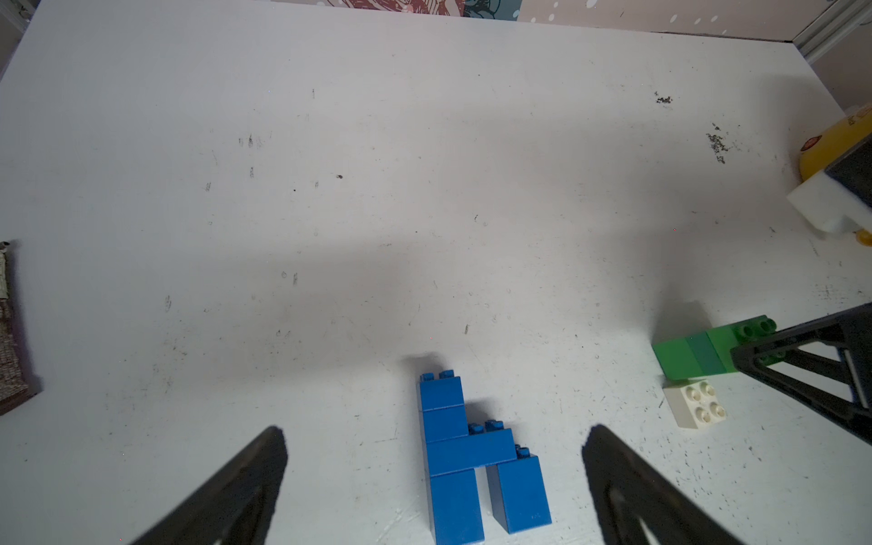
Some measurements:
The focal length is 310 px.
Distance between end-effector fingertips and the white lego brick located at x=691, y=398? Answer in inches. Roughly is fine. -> 11
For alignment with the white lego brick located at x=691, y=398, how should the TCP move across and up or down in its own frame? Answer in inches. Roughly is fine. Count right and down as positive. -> 9, 5
